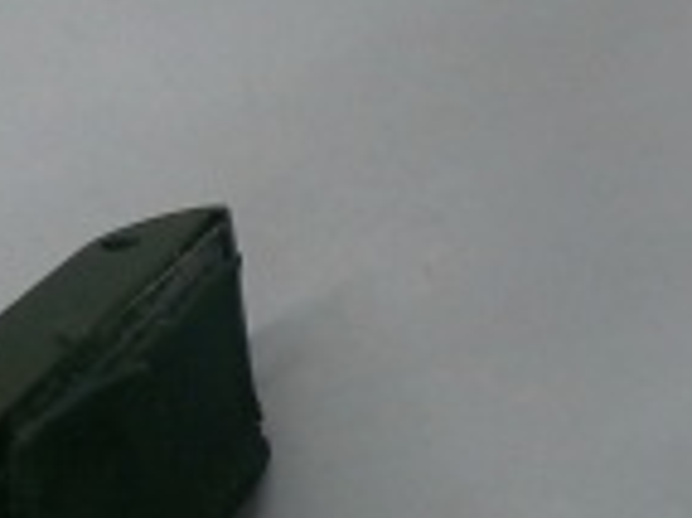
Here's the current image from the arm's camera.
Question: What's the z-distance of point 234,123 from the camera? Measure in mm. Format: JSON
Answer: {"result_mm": 124}

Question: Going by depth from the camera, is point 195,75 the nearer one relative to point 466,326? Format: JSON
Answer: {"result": false}

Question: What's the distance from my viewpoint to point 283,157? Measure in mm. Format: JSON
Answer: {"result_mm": 120}

